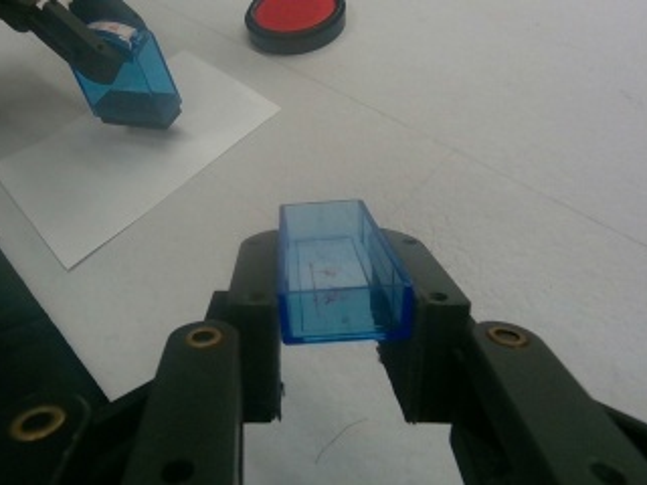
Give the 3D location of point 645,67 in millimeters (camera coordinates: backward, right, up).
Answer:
(-252, 174, 95)

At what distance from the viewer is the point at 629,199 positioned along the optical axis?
0.208m

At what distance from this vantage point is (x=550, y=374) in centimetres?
6.5

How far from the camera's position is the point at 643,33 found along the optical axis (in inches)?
10.52

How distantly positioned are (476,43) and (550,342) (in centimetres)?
19.0

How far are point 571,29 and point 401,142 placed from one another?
0.136 meters

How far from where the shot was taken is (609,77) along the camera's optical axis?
0.821 ft

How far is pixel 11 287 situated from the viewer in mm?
210

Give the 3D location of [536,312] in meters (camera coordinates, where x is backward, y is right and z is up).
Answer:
(-0.183, 0.085, -0.028)

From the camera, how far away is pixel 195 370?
0.062m

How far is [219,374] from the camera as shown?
0.203 feet

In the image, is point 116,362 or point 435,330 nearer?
point 435,330

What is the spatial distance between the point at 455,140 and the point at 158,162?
16.5cm

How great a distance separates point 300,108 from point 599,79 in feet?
0.539

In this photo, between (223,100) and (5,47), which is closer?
(223,100)

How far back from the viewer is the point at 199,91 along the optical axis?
27.7 cm

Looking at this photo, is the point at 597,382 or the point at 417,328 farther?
the point at 597,382
